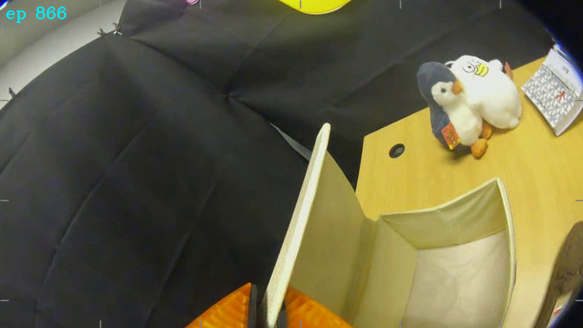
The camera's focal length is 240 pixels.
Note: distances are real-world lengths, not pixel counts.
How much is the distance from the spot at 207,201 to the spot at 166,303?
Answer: 17.9 inches
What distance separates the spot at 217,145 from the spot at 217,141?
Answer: 0.8 inches
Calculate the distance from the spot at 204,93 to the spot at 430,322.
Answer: 43.0 inches
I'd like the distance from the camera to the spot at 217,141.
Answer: 35.0 inches
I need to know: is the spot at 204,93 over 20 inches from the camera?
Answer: yes
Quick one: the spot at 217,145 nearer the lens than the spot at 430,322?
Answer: no
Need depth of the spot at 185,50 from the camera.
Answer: 33.5 inches
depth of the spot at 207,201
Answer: 31.6 inches
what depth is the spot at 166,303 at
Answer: 22.7 inches
